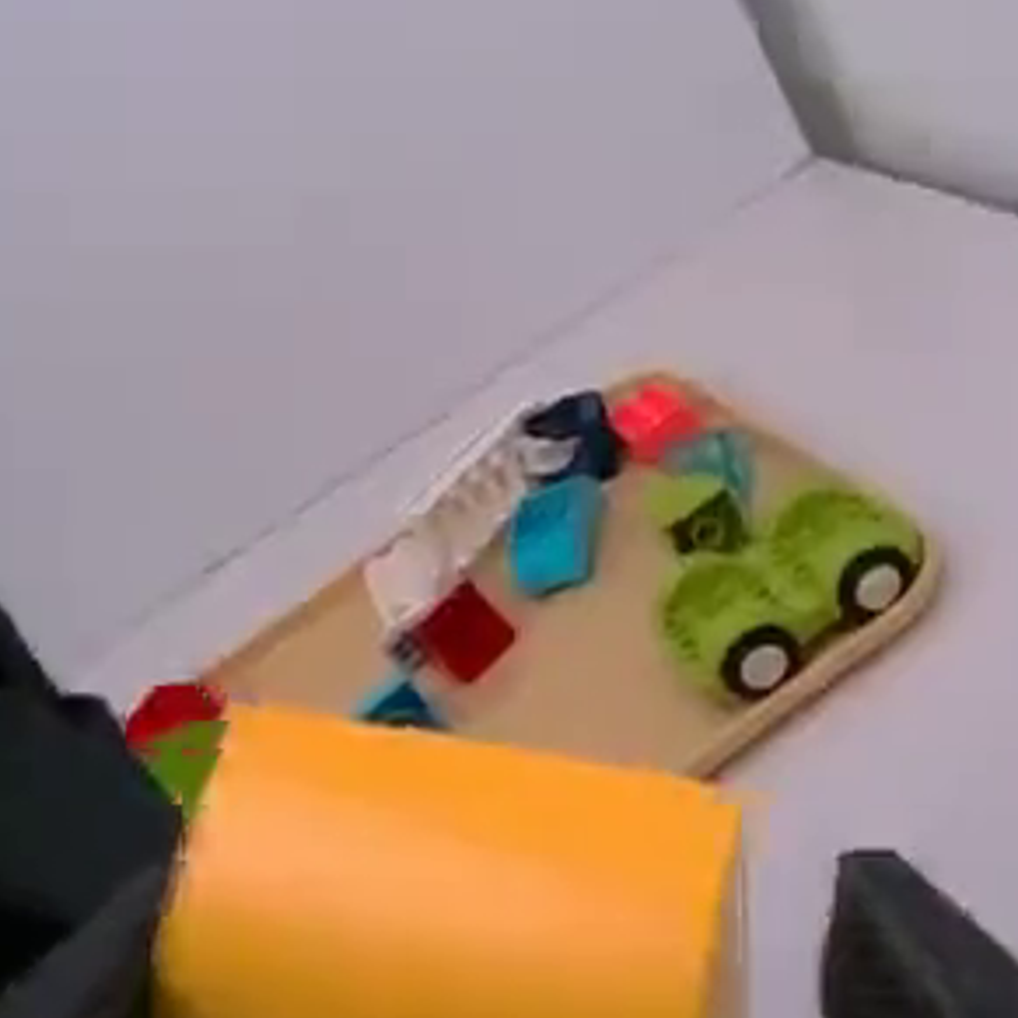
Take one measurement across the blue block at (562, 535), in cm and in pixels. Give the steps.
Actual size ≈ 3.9 cm
Opposite edges: (509, 535), (596, 535)
Size in the image = 596 − 509 = 87 px
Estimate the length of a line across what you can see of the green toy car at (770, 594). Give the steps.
Actual size ≈ 9.1 cm
Opposite edges: (679, 660), (890, 510)
Size in the image = √((890 − 679)² + (660 − 510)²) = 259 px
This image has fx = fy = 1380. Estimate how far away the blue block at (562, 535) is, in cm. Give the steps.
Depth = focal length × actual size ÷ size in the image = 1380 × 3.9 ÷ 87 = 61.9 cm
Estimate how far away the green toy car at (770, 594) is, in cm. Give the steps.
Depth = focal length × actual size ÷ size in the image = 1380 × 9.1 ÷ 259 = 48.5 cm
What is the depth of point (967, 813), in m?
0.397
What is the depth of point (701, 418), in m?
0.647
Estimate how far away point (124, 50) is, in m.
0.710
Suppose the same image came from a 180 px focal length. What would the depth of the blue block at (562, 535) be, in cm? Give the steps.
Depth = focal length × actual size ÷ size in the image = 180 × 3.9 ÷ 87 = 8.1 cm
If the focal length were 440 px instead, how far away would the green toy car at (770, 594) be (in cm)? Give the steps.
Depth = focal length × actual size ÷ size in the image = 440 × 9.1 ÷ 259 = 15.5 cm
